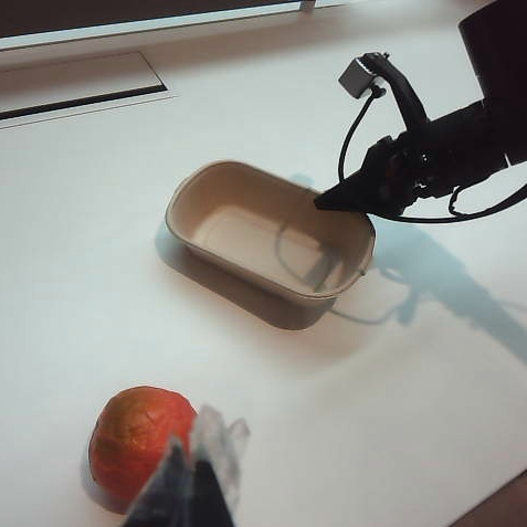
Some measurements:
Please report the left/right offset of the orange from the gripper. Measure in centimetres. left 5.5
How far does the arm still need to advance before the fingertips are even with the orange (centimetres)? 16.2
